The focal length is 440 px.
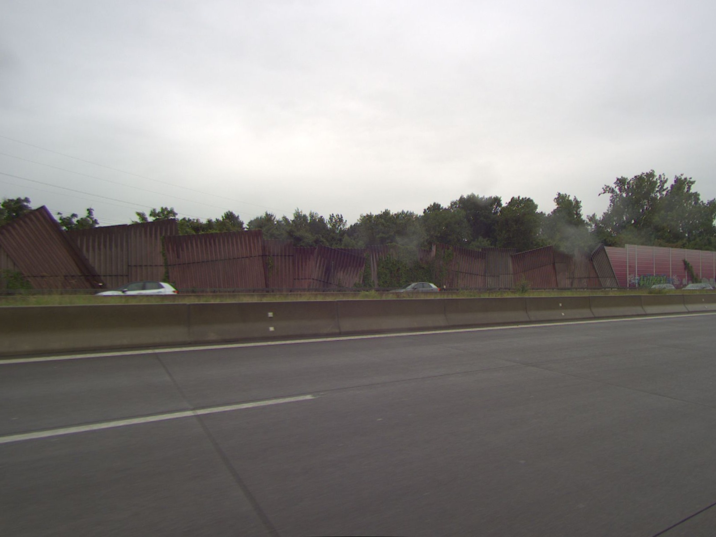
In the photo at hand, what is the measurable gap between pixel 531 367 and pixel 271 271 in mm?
26883

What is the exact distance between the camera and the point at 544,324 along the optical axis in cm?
1291

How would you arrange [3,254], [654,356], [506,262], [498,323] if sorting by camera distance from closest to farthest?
[654,356]
[498,323]
[3,254]
[506,262]

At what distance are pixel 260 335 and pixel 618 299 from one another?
14.6 m

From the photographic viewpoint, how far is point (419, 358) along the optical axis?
7.62 meters

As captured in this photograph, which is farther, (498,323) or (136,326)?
(498,323)

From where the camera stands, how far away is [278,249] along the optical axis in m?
32.6

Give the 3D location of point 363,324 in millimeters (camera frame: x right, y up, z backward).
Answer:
(133, -1376, -11267)

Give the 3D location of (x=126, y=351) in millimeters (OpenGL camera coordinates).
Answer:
(-4215, -1448, -8027)

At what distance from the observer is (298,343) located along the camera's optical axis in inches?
355

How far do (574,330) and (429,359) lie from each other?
231 inches

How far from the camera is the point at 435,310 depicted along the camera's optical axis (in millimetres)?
12644

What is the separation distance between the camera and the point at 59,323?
814 centimetres

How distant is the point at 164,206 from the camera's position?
39.0 m

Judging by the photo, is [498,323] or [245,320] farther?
[498,323]

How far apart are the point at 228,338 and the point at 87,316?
104 inches

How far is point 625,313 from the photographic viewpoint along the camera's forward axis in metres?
17.0

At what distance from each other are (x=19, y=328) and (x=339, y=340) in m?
5.85

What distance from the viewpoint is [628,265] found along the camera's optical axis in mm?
56343

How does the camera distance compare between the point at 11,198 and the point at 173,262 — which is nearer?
the point at 173,262

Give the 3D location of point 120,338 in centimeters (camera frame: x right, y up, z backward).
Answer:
(-458, -131, -849)

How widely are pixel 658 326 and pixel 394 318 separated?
25.4 ft

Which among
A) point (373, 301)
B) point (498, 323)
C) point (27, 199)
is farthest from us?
point (27, 199)
